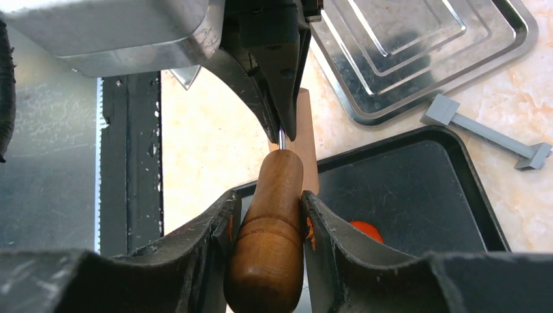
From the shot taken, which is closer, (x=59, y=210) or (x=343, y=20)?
(x=343, y=20)

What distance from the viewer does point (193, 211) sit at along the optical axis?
44.5cm

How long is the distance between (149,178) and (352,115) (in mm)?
341

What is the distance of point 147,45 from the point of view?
6.4cm

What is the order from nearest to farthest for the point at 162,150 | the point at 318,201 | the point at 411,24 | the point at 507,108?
1. the point at 318,201
2. the point at 507,108
3. the point at 411,24
4. the point at 162,150

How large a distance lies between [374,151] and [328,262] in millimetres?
332

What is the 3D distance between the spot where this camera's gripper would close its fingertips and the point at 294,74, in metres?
0.07

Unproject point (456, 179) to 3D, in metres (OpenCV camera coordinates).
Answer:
(0.232, 0.027, 0.361)

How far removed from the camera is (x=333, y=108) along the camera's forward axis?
16.26 inches

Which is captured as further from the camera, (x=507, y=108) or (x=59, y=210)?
(x=59, y=210)

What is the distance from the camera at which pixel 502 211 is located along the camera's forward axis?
345mm

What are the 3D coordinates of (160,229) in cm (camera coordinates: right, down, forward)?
(-18.7, 11.4, 45.3)

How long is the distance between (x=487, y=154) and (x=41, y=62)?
79.5cm

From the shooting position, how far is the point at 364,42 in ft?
1.36

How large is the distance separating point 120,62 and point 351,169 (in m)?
0.36

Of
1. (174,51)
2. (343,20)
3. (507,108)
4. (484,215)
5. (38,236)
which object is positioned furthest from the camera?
(38,236)

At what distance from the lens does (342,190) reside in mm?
394

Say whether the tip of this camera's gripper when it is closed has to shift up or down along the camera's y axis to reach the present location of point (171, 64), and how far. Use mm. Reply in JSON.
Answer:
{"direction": "up", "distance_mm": 45}

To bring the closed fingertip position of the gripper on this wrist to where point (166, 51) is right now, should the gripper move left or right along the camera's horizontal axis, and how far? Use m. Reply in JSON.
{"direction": "left", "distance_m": 0.022}

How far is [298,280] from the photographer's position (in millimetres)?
98

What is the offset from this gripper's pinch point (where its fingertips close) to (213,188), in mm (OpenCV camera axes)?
(-95, 27, 293)

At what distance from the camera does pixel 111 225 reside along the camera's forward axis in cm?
47.0

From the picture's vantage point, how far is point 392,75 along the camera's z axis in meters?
0.40

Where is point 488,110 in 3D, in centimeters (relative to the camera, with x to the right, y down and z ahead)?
(27.7, -6.3, 36.4)

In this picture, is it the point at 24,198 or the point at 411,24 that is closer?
the point at 411,24

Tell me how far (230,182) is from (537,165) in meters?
0.39

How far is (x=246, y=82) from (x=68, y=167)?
51.3cm
